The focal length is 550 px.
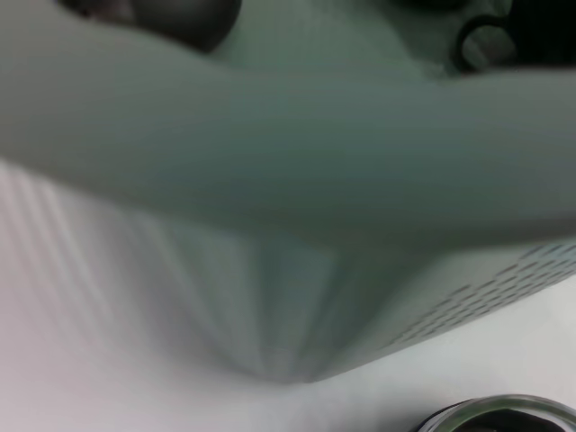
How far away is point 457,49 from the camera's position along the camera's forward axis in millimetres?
267

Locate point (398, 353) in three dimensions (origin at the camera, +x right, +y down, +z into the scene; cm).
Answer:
(4.5, 5.2, 21.5)

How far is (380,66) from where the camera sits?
0.877ft

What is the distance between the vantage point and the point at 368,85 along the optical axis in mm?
261

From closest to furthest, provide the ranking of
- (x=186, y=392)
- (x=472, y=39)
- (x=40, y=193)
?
(x=186, y=392) < (x=40, y=193) < (x=472, y=39)

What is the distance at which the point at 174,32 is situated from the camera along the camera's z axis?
235 mm

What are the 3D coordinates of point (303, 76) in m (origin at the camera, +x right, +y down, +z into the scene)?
(0.010, -0.069, 0.263)

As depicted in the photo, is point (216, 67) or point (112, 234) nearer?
point (112, 234)

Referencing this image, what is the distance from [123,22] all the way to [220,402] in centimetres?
15.7

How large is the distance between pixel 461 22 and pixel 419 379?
6.94 inches

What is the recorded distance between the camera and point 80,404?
7.99 inches

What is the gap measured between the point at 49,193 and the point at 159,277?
0.062 metres

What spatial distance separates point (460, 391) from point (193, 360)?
0.338 feet

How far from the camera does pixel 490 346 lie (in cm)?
21.9

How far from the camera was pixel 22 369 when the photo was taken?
20.7 cm

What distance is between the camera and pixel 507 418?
164 millimetres

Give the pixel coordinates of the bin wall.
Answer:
(297, 180)

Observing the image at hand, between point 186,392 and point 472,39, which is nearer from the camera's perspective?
point 186,392
